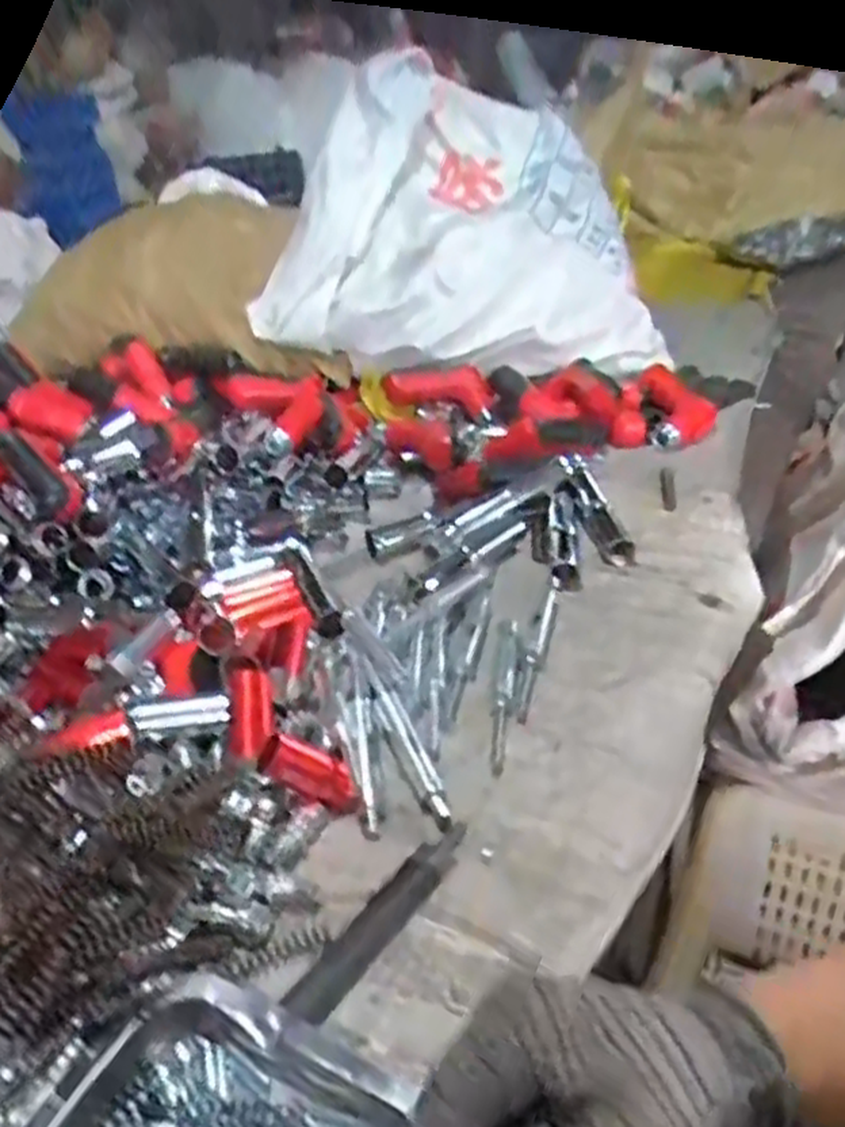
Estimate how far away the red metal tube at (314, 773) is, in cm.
54.9
